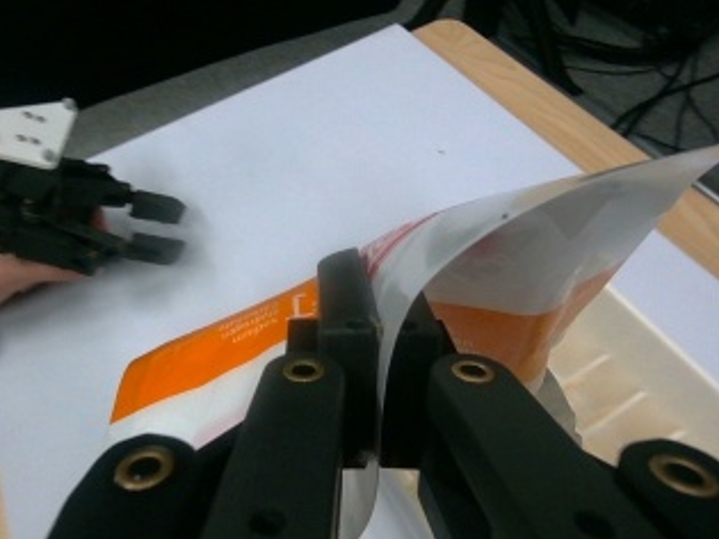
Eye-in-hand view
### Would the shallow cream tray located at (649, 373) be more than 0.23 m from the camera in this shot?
Yep.

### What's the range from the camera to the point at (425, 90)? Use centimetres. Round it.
Roughly 50 cm.

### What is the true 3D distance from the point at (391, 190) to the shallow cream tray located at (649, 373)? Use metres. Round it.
Roughly 0.23 m.

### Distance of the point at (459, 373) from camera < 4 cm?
Nope.

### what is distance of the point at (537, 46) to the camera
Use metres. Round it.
Roughly 1.48 m.

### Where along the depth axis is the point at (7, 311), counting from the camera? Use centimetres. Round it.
Roughly 37 cm.

